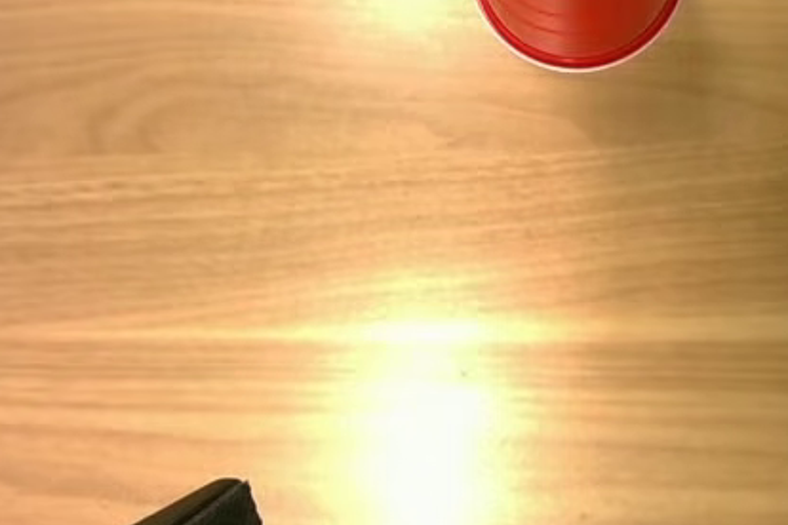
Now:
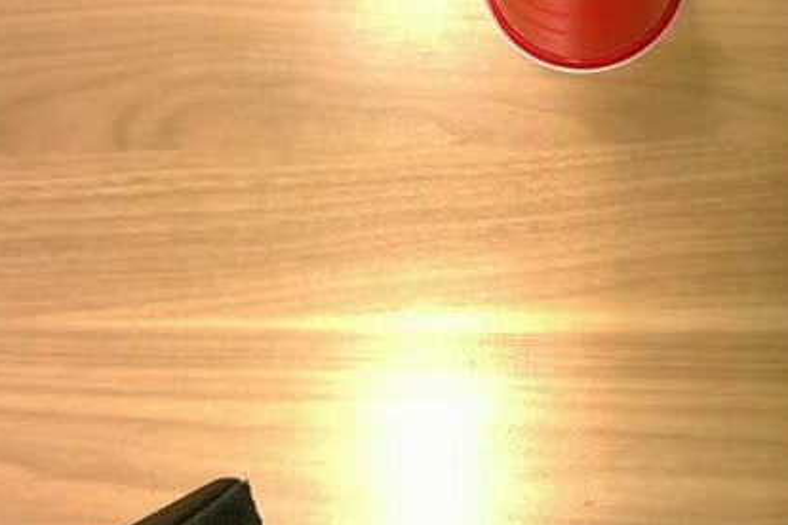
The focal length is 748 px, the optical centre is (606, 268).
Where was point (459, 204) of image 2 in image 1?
[450, 210]
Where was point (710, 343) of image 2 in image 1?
[709, 352]
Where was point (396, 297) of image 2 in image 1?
[386, 306]
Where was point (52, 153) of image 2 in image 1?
[24, 157]
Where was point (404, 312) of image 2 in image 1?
[394, 322]
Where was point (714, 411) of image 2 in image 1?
[713, 422]
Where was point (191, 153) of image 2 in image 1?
[170, 157]
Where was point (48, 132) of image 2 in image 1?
[20, 135]
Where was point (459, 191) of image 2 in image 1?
[450, 196]
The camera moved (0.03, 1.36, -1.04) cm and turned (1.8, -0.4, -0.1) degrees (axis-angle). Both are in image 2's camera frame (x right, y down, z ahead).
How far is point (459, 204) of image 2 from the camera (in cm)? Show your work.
In image 1: (450, 210)
Lens distortion: small
Corrected for the turn = (450, 210) rotated by (-1.8, 0.4, 0.1) degrees = (456, 233)
Disparity in y = 233 - 204 = 29 px
Pixels from centre = 233 - 268 = -35 px
Depth = (focal length × move down - pixels from centre × move ahead) / disparity = (748 × 1.36 - (-35) × (-1.04)) / 29 = (1017.28 - 36.4) / 29 = 980.88 / 29 = 33.8 cm
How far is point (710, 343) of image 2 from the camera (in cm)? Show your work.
In image 1: (709, 352)
Lens distortion: small
Corrected for the turn = (709, 352) rotated by (-1.8, 0.4, 0.1) degrees = (715, 376)
Disparity in y = 376 - 343 = 33 px
Pixels from centre = 376 - 268 = 108 px
Depth = (focal length × move down - pixels from centre × move ahead) / disparity = (748 × 1.36 - 108 × (-1.04)) / 33 = (1017.28 - (-112.32)) / 33 = 1129.6 / 33 = 34.2 cm
